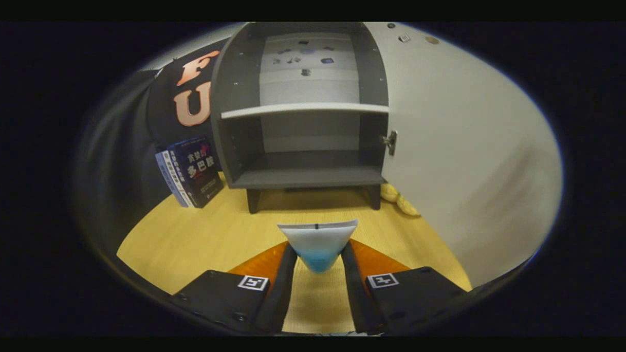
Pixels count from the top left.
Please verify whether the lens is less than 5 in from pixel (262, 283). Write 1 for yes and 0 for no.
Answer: 1
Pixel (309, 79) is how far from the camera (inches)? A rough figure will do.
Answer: 17 in
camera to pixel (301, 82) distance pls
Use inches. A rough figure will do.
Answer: 17 in
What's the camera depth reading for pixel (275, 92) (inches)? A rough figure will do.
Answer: 17 in
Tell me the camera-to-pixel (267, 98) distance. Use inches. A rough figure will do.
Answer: 17 in
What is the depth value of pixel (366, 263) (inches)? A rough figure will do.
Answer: 3 in
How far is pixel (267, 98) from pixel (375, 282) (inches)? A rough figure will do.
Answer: 21 in
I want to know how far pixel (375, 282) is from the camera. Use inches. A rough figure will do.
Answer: 2 in
